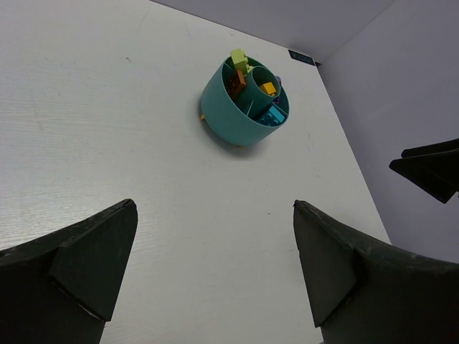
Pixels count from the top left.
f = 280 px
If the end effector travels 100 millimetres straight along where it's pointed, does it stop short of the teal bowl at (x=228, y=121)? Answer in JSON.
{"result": true}
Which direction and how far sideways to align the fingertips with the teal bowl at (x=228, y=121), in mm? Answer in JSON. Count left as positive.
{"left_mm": -11}
